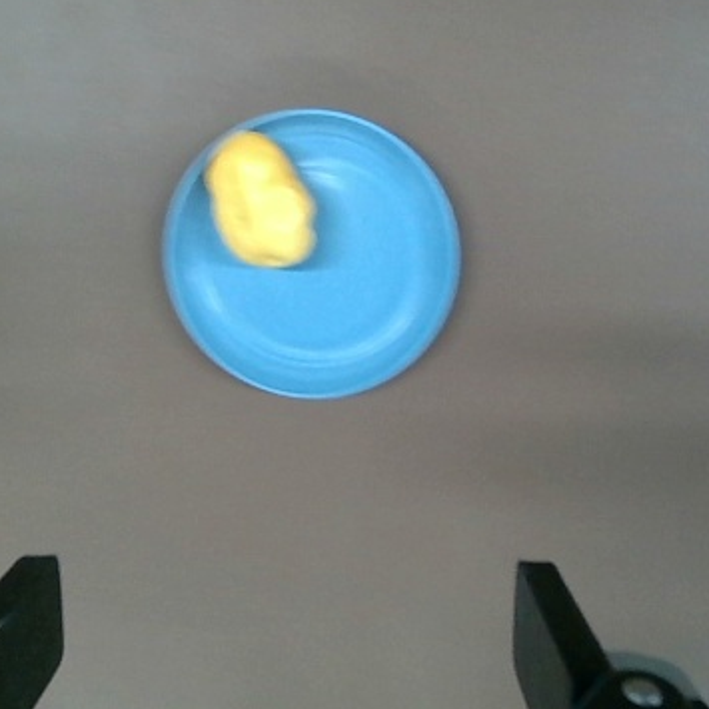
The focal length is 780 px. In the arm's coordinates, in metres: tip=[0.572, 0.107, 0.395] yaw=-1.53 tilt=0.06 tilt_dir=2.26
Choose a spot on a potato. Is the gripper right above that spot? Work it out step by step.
Potato: pixel (258, 200)
Where the gripper would land: (352, 298)
Error right in the picture ≈ -0.057 m
Error up in the picture ≈ 0.070 m
Picture right, in the arm's axes = (cos(yaw), sin(yaw)) = (cos(-1.53), sin(-1.53)) = (0.041, -0.999)
Picture up, in the arm's axes = (-sin(yaw), cos(yaw)) = (0.999, 0.041)
Move = error right * picture right + error up * picture up = -0.057 * (0.041, -0.999) + 0.070 * (0.999, 0.041) = (0.068, 0.060) m
Goal = tip + move = (0.572, 0.107) + (0.068, 0.060) = (0.640, 0.167) m
Length of the move = sqrt(0.068^2 + 0.060^2) = 0.091 m
Lined up (within 0.02 m)? 0.091 >= 0.02, so no
